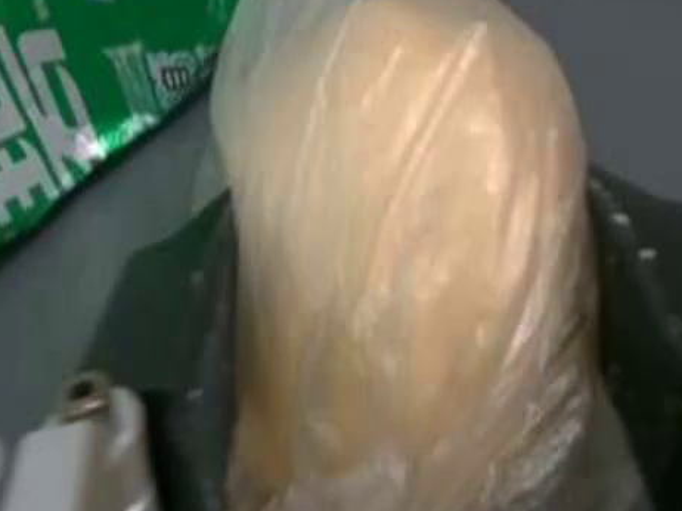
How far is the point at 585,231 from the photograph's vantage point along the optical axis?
0.344 feet

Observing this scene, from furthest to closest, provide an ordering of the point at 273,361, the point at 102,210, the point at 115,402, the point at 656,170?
1. the point at 102,210
2. the point at 656,170
3. the point at 273,361
4. the point at 115,402

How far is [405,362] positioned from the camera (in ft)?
0.308

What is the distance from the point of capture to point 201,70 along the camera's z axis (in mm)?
191

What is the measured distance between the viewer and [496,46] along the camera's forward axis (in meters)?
0.102

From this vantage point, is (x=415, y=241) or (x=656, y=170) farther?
(x=656, y=170)

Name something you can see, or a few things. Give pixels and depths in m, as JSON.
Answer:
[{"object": "can", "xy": [80, 73], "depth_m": 0.170}, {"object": "bun", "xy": [406, 219], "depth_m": 0.095}]

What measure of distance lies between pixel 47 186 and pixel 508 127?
0.122m

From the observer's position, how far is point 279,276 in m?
0.101

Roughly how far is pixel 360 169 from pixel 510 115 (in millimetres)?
22

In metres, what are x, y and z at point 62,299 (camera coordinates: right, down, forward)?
(-0.066, 0.008, 0.173)

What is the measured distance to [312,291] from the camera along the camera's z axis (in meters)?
0.098

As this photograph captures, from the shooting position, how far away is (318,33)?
0.106 metres

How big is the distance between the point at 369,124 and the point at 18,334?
110 mm

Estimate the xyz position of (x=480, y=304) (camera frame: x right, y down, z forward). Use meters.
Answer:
(0.018, 0.005, 0.095)

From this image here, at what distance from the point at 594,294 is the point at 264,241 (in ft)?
0.157

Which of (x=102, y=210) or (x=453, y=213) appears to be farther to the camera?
(x=102, y=210)

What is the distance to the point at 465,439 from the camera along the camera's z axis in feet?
0.308
